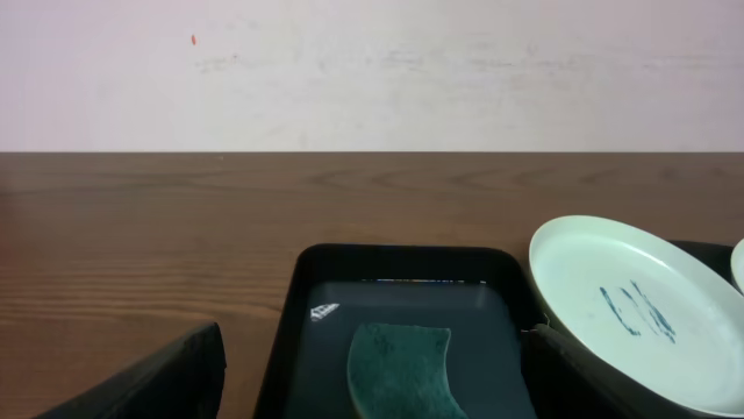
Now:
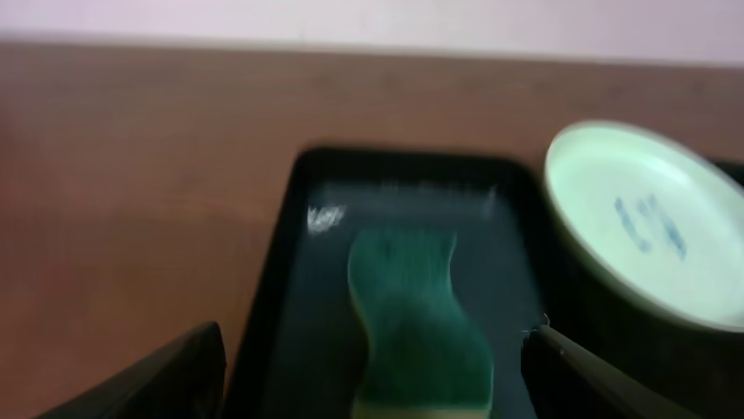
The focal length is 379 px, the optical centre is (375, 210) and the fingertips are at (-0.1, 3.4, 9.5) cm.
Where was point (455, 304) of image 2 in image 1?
[452, 400]
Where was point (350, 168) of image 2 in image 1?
[348, 265]
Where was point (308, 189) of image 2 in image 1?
[310, 287]
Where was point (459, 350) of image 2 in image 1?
out of view
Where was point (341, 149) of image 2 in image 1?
[339, 248]
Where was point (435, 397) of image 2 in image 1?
out of view
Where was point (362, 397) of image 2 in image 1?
out of view
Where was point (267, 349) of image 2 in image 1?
out of view
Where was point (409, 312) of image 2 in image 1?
[408, 410]
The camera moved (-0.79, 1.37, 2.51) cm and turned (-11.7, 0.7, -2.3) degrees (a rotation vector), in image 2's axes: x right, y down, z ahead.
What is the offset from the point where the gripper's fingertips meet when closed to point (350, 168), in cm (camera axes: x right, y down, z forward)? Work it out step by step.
Same point in image 1: (348, 265)
Lens distortion: small
Without the rotation = (348, 265) rotated by (11.7, -0.7, 2.3) degrees = (343, 186)
Shift in y = 186 − 168 = 18 px
Pixels from centre = 186 − 210 = -24 px
Depth = (focal length × move down − pixels from centre × move ahead) ÷ shift = (379 × 1.37 − (-24) × 2.51) ÷ 18 = (519.23 − (-60.24)) ÷ 18 = 579.47 ÷ 18 = 32.2 cm
Right of the camera = (x − centre x) × depth ÷ focal length = (350 − 375) × 32.2 ÷ 379 = -2.1 cm
Down from the camera = (y − centre y) × depth ÷ focal length = (168 − 210) × 32.2 ÷ 379 = -3.6 cm
From the fingertips = (right, down, depth) − fingertips = (-2.1, -3.6, 32.2) − (-0.1, 3.4, 9.5) = (-2.0, -7.0, 22.7) cm
Would closing now pinch that exact spot? no
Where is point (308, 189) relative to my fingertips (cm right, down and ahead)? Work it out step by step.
Same point in image 1: (310, 287)
Lens distortion: small
Without the rotation = (310, 287) rotated by (11.7, -0.7, 2.3) degrees = (305, 206)
Shift in y = 206 − 189 = 17 px
Pixels from centre = 206 − 210 = -4 px
Depth = (focal length × move down − pixels from centre × move ahead) ÷ shift = (379 × 1.37 − (-4) × 2.51) ÷ 17 = (519.23 − (-10.04)) ÷ 17 = 529.27 ÷ 17 = 31.1 cm
Right of the camera = (x − centre x) × depth ÷ focal length = (308 − 375) × 31.1 ÷ 379 = -5.5 cm
Down from the camera = (y − centre y) × depth ÷ focal length = (189 − 210) × 31.1 ÷ 379 = -1.7 cm
From the fingertips = (right, down, depth) − fingertips = (-5.5, -1.7, 31.1) − (-0.1, 3.4, 9.5) = (-5.4, -5.1, 21.6) cm
Would closing now pinch that exact spot? no
